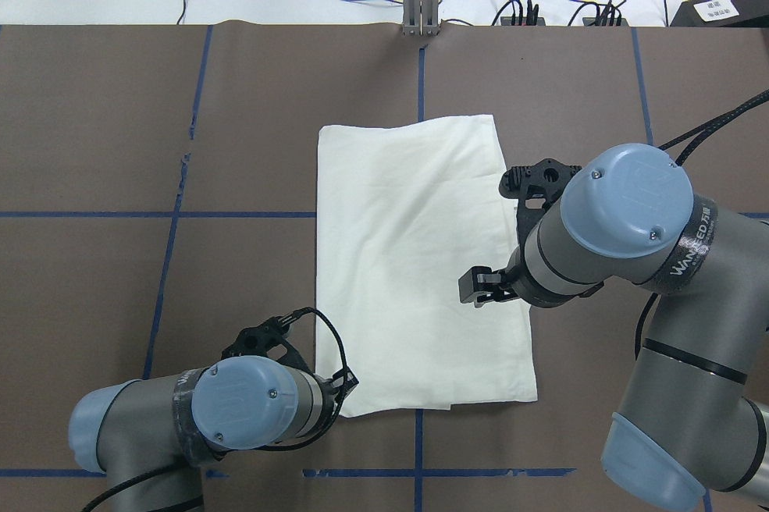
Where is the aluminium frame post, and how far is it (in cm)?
(420, 18), 99.2 cm
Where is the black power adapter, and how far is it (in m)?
(686, 13), 1.125 m
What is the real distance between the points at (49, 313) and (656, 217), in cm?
87.3
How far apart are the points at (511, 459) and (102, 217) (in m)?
0.75
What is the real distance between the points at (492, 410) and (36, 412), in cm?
65.0
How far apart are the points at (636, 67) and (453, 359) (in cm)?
65.7
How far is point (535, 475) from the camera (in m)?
0.76
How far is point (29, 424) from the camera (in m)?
0.77
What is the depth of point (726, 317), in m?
0.38
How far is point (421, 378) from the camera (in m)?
0.78
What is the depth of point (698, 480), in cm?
38.4
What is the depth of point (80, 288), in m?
0.85
